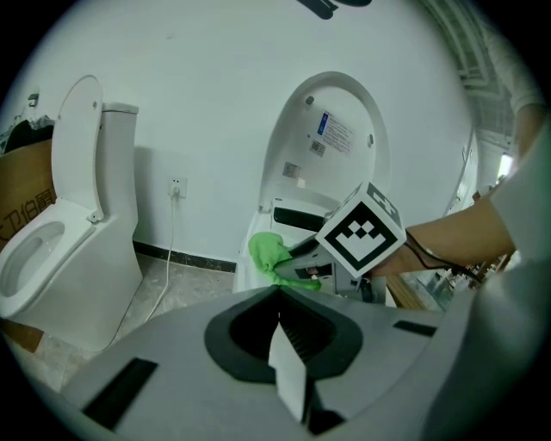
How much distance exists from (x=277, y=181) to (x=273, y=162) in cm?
5.4

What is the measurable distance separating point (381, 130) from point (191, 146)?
2.273ft

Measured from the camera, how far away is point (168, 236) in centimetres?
53.4

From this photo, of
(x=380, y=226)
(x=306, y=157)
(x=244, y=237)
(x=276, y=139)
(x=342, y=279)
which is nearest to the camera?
(x=380, y=226)

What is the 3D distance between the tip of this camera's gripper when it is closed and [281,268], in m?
0.09

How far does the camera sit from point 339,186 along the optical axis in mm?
403

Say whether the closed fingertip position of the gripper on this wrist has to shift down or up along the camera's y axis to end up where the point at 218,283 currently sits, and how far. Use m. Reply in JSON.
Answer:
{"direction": "down", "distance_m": 0.280}

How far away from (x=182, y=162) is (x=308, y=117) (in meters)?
0.46

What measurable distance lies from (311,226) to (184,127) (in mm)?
542

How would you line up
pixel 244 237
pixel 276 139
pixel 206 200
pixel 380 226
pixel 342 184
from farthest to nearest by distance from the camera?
pixel 244 237
pixel 206 200
pixel 342 184
pixel 276 139
pixel 380 226

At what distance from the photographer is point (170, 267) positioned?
1.894 ft

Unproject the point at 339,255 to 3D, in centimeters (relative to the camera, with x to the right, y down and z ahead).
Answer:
(6.6, 3.5, 12.4)

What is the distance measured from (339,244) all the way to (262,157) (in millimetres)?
423

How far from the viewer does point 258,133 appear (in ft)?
1.31

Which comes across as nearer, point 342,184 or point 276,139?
point 276,139

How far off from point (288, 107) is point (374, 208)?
0.35 m

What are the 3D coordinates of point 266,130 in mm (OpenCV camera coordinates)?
(-30, -314, 396)

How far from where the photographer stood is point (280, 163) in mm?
345

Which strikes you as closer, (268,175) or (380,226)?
(380,226)

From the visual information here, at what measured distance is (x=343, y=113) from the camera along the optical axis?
33.1 centimetres

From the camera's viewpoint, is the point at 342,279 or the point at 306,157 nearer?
the point at 342,279

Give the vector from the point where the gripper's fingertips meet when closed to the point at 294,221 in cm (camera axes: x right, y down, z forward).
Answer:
(3.9, -5.2, 21.5)

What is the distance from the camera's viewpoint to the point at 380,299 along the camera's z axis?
0.14 m

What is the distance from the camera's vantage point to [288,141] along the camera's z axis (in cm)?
33.2

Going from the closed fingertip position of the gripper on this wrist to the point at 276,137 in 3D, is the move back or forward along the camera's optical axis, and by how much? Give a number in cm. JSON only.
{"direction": "forward", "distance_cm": 20.8}

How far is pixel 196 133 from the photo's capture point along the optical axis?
36.5 centimetres

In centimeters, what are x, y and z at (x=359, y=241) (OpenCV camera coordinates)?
(8.0, 2.0, 11.0)
